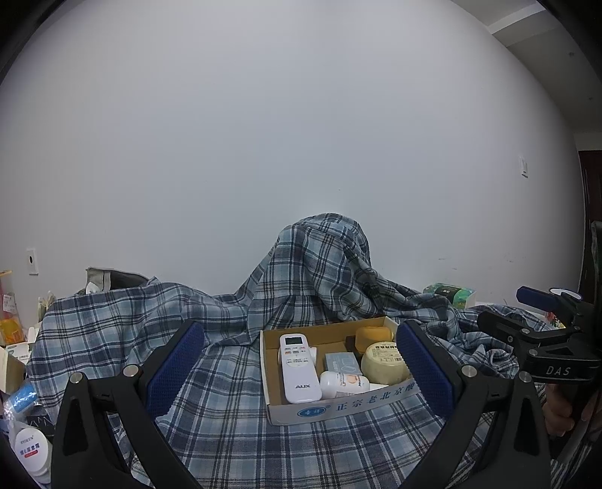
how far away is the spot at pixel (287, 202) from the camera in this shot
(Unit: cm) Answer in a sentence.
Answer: Relative to the camera, the spot at pixel (287, 202) sits at a depth of 51.9 centimetres.
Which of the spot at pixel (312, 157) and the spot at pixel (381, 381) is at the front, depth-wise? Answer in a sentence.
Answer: Of the spot at pixel (312, 157) and the spot at pixel (381, 381), the camera is closer to the spot at pixel (381, 381).
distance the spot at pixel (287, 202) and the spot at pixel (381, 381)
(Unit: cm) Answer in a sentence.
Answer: The Euclidean distance from the spot at pixel (287, 202) to the spot at pixel (381, 381) measures 41.0 centimetres.
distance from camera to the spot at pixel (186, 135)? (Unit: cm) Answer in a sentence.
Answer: In this image, the depth of the spot at pixel (186, 135) is roughly 45.0 centimetres.
